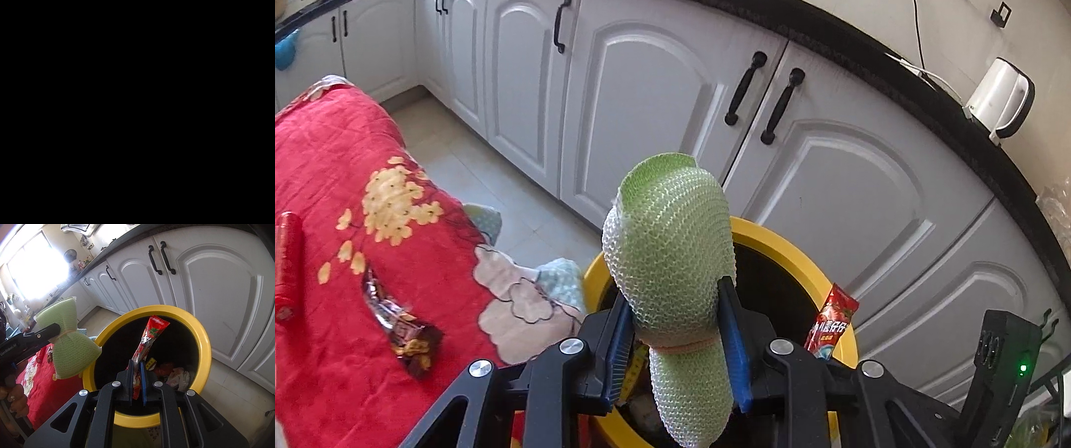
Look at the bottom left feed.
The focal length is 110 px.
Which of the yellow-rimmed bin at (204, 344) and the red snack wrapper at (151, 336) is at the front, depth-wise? It looks like the red snack wrapper is nearer.
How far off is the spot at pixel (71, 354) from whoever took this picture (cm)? Approximately 13.2 centimeters.
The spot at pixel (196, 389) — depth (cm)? Approximately 11.0 centimeters.
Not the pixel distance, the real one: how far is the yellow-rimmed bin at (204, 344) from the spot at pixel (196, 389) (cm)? My estimate is 7.2 centimeters.
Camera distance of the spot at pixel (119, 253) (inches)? Estimated at 15.4 inches.
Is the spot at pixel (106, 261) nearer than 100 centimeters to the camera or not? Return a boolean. true
